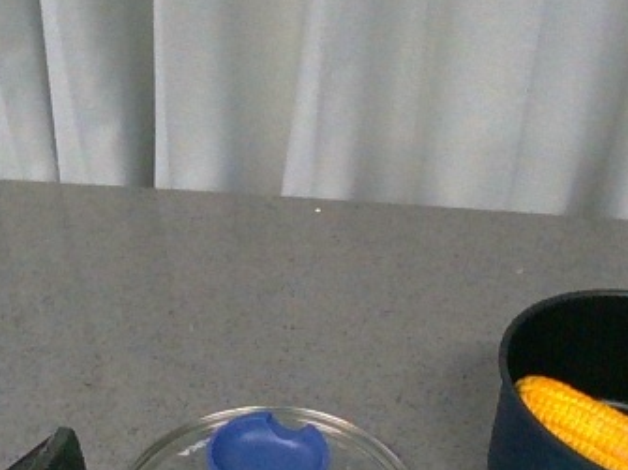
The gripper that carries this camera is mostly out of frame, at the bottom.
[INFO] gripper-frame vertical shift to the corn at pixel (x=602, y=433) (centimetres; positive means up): -18.2
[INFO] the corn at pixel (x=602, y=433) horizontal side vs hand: right
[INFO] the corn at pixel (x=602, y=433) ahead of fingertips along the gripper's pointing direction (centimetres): 22.3
